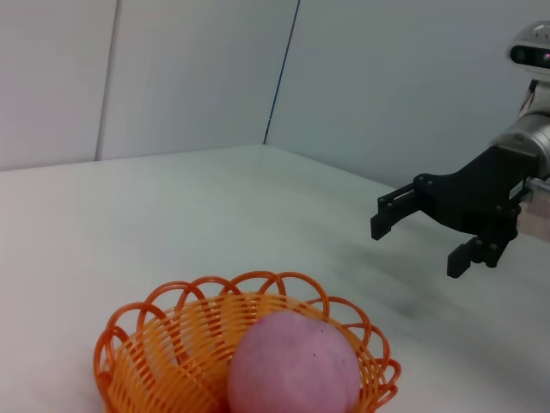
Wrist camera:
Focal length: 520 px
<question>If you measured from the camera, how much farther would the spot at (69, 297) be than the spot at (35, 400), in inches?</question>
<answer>3.3 inches</answer>
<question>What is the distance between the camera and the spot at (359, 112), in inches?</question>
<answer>31.9 inches</answer>
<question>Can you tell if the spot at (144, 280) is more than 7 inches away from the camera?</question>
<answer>yep</answer>
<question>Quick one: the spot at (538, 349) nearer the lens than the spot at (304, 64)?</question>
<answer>yep</answer>
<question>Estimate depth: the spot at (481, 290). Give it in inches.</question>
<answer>19.6 inches</answer>
